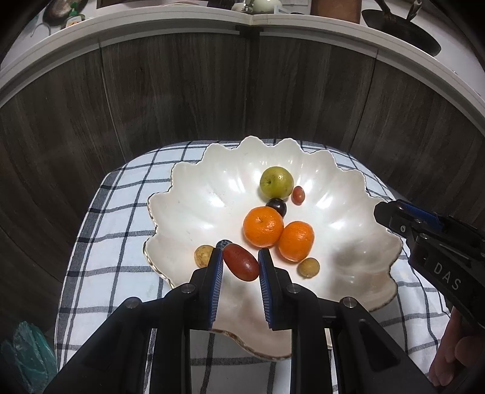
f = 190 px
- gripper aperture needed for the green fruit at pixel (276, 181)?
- 2in
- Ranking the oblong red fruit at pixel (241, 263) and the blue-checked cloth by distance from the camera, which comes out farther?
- The blue-checked cloth
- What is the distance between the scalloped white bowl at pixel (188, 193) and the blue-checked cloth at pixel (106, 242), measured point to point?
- 6in
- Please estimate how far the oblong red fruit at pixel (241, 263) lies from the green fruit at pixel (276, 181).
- 6in
